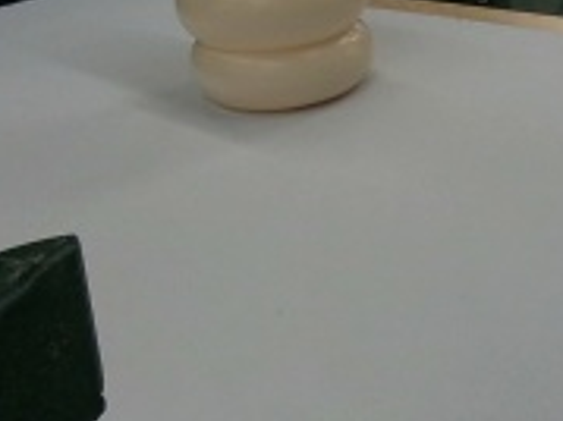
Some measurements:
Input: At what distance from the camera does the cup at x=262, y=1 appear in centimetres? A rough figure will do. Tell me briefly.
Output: From the viewpoint of this photo, the cup at x=262, y=1 is 34 centimetres away.
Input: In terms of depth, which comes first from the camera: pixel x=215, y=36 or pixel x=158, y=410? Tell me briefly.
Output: Comparing pixel x=215, y=36 with pixel x=158, y=410, the nearer to the camera is pixel x=158, y=410.
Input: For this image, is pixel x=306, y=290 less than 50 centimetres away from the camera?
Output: yes
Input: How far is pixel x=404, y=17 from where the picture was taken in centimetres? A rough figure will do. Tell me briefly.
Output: The camera is separated from pixel x=404, y=17 by 51 centimetres.
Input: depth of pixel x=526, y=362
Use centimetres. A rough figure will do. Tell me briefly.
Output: The camera is separated from pixel x=526, y=362 by 19 centimetres.
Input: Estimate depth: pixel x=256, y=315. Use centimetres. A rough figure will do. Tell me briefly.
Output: From where the picture was taken, pixel x=256, y=315 is about 23 centimetres away.
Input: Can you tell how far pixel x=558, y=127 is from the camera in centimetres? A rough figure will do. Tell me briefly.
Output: The distance between the lens and pixel x=558, y=127 is 32 centimetres.
